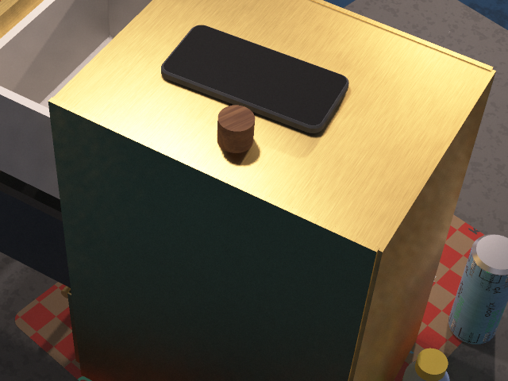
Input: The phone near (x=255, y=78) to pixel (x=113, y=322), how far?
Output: Straight-line distance, the phone near (x=255, y=78) to pixel (x=113, y=322): 303 millimeters.
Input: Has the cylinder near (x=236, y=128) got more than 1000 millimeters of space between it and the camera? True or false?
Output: False
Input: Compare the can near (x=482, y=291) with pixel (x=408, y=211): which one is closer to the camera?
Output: Of the can near (x=482, y=291) and pixel (x=408, y=211), nearest the camera position is pixel (x=408, y=211).
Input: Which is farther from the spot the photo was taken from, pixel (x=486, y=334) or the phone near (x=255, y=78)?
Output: Between pixel (x=486, y=334) and the phone near (x=255, y=78), the more distant from the lens is pixel (x=486, y=334).
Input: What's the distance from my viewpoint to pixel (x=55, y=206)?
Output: Looking through the camera, pixel (x=55, y=206) is about 1113 millimeters away.
